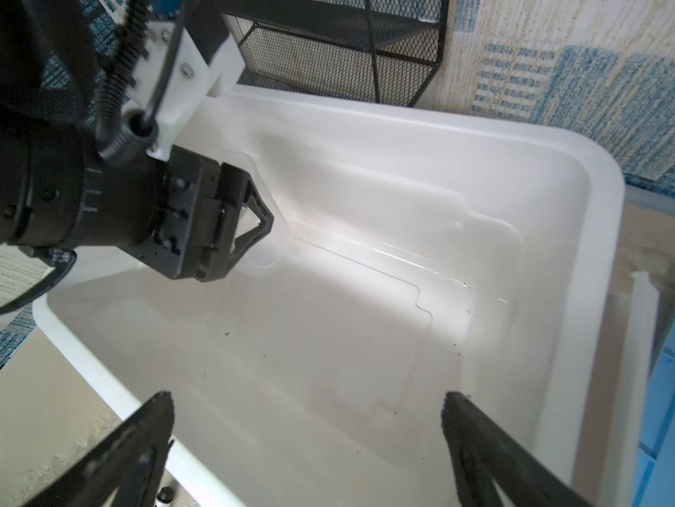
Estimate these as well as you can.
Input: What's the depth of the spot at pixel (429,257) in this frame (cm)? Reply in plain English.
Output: From the viewpoint of this photo, the spot at pixel (429,257) is 31.1 cm away.
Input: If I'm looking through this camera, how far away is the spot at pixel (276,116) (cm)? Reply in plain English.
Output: The depth of the spot at pixel (276,116) is 24.5 cm.
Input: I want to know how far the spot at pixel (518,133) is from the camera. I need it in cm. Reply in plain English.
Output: From the lens, the spot at pixel (518,133) is about 17.2 cm away.
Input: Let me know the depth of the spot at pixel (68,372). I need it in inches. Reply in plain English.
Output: Measured from the camera, the spot at pixel (68,372) is 14.1 in away.
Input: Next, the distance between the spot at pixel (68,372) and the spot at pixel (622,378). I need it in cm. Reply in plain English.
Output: The distance separating the spot at pixel (68,372) and the spot at pixel (622,378) is roughly 54.6 cm.
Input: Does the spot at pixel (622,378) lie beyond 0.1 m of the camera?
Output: yes
